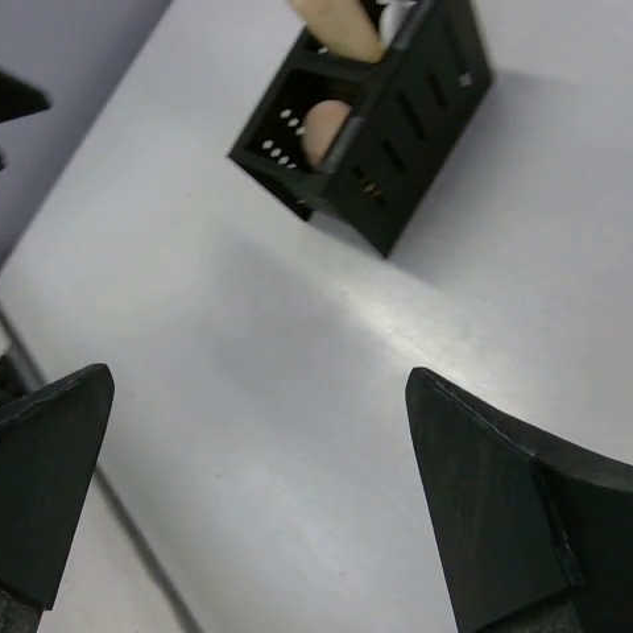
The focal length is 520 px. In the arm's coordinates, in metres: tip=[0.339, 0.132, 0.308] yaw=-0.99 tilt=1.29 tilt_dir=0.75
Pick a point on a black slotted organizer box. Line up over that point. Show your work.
Black slotted organizer box: pixel (413, 102)
Spot straight below the gripper: (467, 462)
Offset right in the image ≈ 0.013 m, after correcting for the viewing angle (in raw pixels, the point is left of the landing spot)
Offset up in the image ≈ 0.250 m
Image right, in the arm's axes = (cos(yaw), sin(yaw)) = (cos(-0.99), sin(-0.99)) = (0.549, -0.836)
Image up, in the arm's axes = (-sin(yaw), cos(yaw)) = (0.836, 0.549)
Move = offset right × image right + offset up × image up = 0.013 × (0.549, -0.836) + 0.250 × (0.836, 0.549) = (0.216, 0.126) m
New position = tip + move = (0.339, 0.132) + (0.216, 0.126) = (0.555, 0.258) m
Distance to move = √(0.216² + 0.126²) = 0.250 m
Lined up to begin with (within 0.02 m)? 0.250 ≥ 0.02, so no
